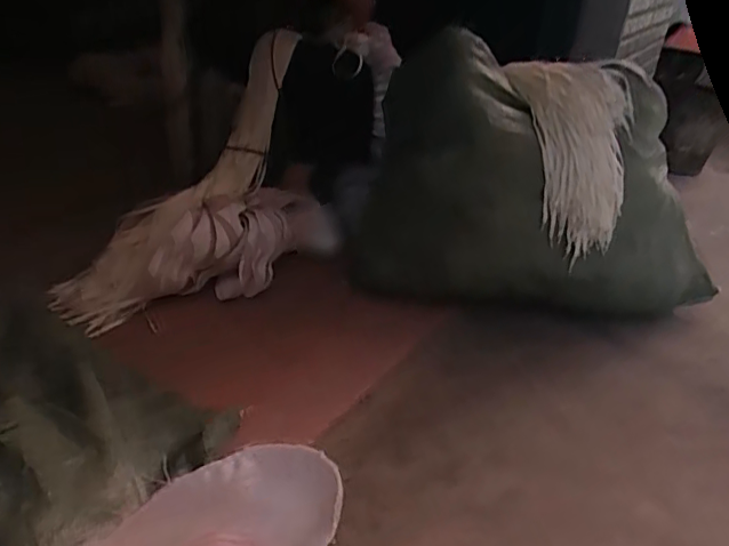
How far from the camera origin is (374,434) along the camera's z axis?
1078mm

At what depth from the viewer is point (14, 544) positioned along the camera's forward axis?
623 mm

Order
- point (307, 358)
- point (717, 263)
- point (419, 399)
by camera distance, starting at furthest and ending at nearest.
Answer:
point (717, 263) > point (307, 358) > point (419, 399)

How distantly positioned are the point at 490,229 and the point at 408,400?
40.1cm

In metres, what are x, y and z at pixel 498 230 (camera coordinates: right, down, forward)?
(0.277, -0.088, 1.331)

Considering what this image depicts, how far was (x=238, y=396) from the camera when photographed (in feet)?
4.18

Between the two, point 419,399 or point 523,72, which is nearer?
point 419,399

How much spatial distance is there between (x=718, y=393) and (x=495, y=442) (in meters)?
0.56

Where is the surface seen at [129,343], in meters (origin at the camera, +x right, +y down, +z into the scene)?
(-0.459, 0.137, 1.236)

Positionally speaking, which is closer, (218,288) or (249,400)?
(249,400)

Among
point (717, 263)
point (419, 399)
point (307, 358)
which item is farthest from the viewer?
point (717, 263)

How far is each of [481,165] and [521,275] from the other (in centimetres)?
24.9

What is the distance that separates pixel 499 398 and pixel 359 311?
0.35 metres

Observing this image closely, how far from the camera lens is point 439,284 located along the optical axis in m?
1.39

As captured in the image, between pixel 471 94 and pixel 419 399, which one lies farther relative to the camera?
pixel 471 94

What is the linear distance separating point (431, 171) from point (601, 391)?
545mm

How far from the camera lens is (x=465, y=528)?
960mm

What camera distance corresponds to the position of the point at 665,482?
1054mm

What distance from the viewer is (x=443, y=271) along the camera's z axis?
137.5 centimetres

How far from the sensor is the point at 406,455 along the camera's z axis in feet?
3.48

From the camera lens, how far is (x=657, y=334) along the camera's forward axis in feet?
4.98

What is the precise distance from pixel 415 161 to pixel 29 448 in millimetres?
861

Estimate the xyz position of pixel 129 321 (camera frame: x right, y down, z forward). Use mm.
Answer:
(-471, 97, 1269)
